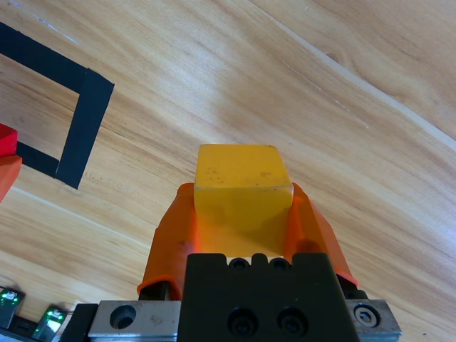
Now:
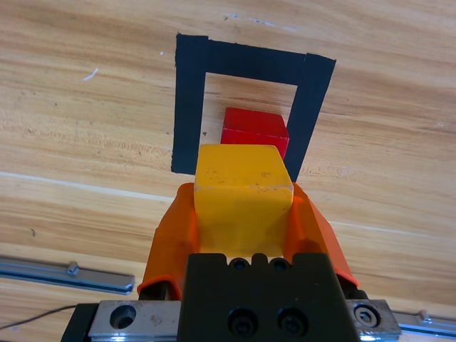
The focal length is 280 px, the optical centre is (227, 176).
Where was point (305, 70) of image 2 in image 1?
[86, 82]
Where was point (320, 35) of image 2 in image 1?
[100, 56]
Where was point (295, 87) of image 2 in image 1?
[77, 95]
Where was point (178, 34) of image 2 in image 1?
out of view
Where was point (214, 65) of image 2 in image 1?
out of view
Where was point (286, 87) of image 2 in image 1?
[68, 92]
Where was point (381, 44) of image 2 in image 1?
[153, 85]
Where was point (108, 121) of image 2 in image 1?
out of view
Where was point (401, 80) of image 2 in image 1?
[171, 123]
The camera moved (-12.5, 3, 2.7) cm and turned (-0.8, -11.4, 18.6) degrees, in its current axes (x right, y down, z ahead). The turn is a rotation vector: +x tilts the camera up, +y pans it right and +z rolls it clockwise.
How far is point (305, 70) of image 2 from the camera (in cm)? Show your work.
Same point in image 1: (86, 82)
Lens distortion: small
Without the rotation = (86, 82) rotated by (0.8, 11.4, -18.6) degrees = (128, 123)
Shift in x = 128 - 305 = -177 px
Pixels from centre = 128 - 227 = -99 px
Depth = (focal length * move right - pixels from centre * move ahead) / shift = (280 * (-12.5) - (-99) * 2.7) / (-177) = (-3500 - (-267.3)) / (-177) = -3232.7 / (-177) = 18.3 cm
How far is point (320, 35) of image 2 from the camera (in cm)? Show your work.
Same point in image 1: (100, 56)
Lens distortion: small
Without the rotation = (100, 56) rotated by (0.8, 11.4, -18.6) degrees = (132, 96)
Shift in x = 132 - 320 = -188 px
Pixels from centre = 132 - 227 = -95 px
Depth = (focal length * move right - pixels from centre * move ahead) / shift = (280 * (-12.5) - (-95) * 2.7) / (-188) = (-3500 - (-256.5)) / (-188) = -3243.5 / (-188) = 17.3 cm
